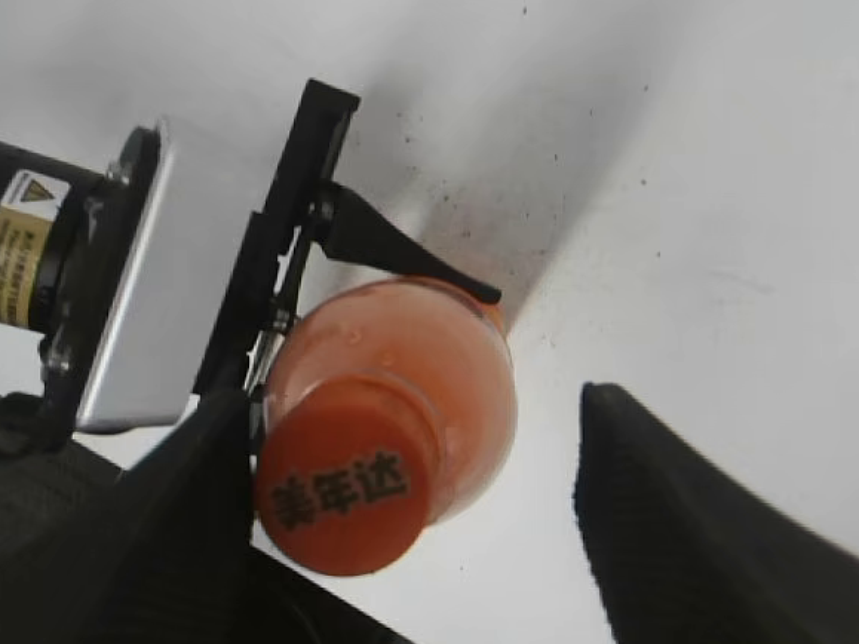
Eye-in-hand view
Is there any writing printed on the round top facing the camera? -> Yes, there is.
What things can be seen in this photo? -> A bottle with an orange cap, black and silver gripper parts, and a pale surface are in view.
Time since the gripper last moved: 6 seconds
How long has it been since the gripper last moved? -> It has been 6 seconds since the gripper last moved.
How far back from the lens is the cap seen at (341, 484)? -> 0.111 metres
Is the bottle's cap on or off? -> The cap is on the bottle.
